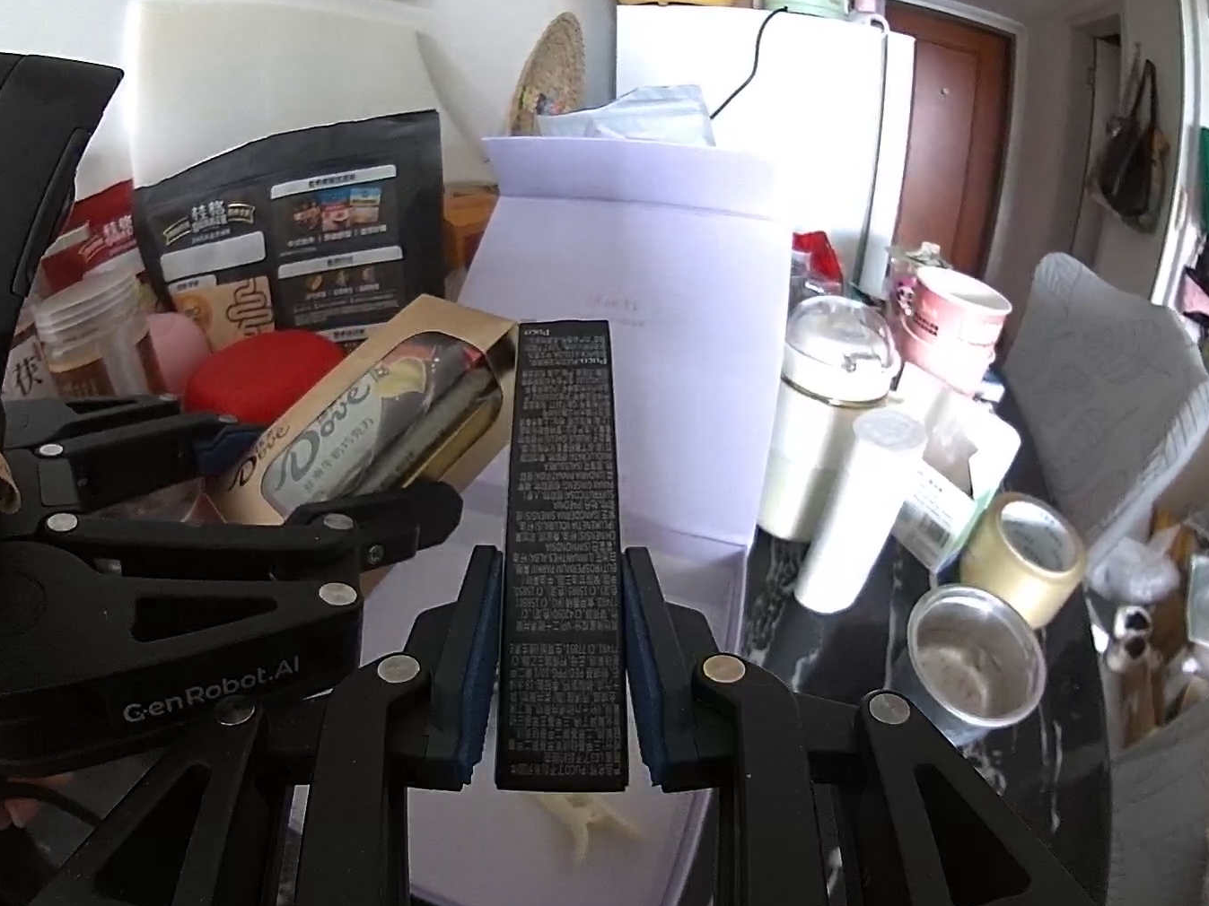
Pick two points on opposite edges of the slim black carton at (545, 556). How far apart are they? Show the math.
True size ≈ 2.5 cm
Edges: (503, 556), (621, 556)
Size in pixels = 621 − 503 = 118 px
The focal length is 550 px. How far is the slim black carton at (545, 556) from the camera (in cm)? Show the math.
Depth = focal length × true size / size in pixels = 550 × 2.5 / 118 = 11.7 cm
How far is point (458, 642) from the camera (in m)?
0.084
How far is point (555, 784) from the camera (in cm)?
8.5
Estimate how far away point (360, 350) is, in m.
0.163
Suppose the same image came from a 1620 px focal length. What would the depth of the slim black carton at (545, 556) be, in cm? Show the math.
Depth = focal length × true size / size in pixels = 1620 × 2.5 / 118 = 34.3 cm
